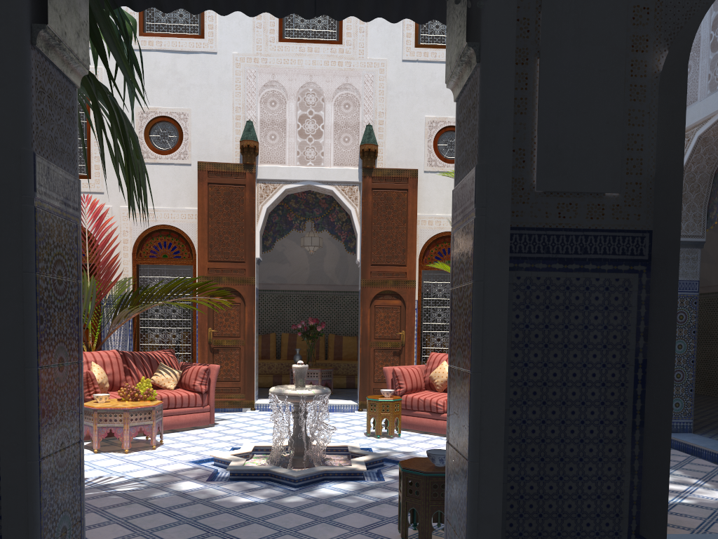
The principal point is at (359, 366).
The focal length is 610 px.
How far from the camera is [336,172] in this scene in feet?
20.7

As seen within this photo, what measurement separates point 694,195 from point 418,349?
2.87m

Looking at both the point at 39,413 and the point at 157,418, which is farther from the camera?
the point at 157,418

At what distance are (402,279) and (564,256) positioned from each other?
4565mm

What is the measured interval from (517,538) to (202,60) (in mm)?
5974

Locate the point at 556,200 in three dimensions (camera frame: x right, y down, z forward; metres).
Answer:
(0.59, -0.49, 1.83)

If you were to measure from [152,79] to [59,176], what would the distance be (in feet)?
17.4

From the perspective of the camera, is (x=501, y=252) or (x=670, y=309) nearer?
(x=501, y=252)

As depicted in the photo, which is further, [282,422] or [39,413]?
[282,422]

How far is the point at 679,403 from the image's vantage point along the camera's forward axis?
485 cm

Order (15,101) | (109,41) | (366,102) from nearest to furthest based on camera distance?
(15,101), (109,41), (366,102)

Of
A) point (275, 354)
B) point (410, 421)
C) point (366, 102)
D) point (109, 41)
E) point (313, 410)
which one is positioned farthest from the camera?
point (275, 354)

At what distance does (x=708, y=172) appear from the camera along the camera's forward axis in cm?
464

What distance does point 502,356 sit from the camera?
1.56 metres

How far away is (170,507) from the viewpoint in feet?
9.85

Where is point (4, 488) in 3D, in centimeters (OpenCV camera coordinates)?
(-87, 30, 151)

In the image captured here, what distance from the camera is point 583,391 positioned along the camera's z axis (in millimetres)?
1868

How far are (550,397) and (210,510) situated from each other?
1.80 m

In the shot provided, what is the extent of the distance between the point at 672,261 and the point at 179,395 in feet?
13.9

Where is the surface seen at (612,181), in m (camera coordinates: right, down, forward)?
(0.75, -0.55, 1.83)

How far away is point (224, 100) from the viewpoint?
6219 mm

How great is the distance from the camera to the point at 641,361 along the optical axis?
6.14 feet

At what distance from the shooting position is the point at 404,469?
2.51m
